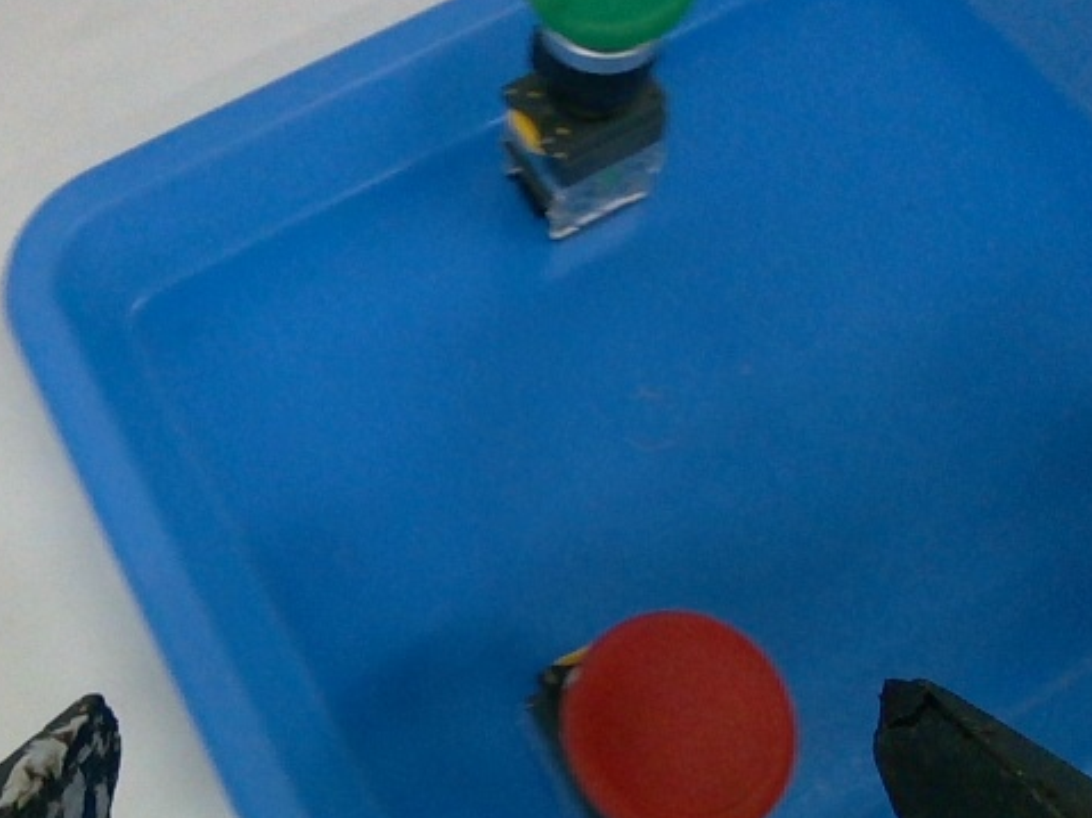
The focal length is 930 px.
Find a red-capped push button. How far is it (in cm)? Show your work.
Location: (678, 730)
Opposite edges: (574, 789), (779, 674)
Size in pixels = √((779 - 574)² + (789 - 674)²) = 235 px
True size ≈ 3.8 cm
Depth = focal length × true size / size in pixels = 930 × 3.8 / 235 = 15.0 cm
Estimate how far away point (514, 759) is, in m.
0.22
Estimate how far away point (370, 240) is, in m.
0.27
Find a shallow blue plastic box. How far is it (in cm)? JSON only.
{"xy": [249, 609], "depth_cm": 22.7}
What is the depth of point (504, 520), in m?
0.24
